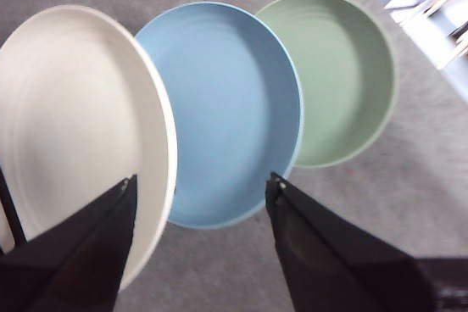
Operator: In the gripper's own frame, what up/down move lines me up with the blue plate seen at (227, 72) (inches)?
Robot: 0.8 inches down
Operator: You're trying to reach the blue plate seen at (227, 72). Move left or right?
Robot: Right
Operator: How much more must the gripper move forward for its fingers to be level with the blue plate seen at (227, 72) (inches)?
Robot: 9.0 inches
